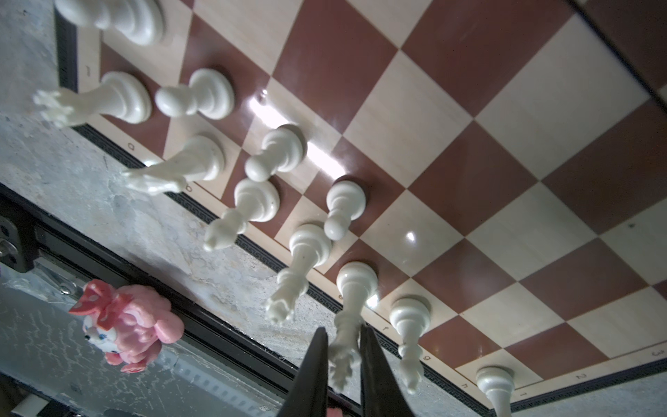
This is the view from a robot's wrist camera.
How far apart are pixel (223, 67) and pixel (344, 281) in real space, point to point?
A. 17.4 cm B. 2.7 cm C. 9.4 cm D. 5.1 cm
C
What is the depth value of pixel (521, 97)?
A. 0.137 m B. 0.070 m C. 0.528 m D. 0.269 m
B
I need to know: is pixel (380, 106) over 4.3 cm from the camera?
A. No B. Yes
B
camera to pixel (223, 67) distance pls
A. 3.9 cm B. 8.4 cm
B
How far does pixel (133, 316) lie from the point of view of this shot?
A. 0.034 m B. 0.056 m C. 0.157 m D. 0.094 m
C
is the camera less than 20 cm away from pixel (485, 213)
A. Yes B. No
A
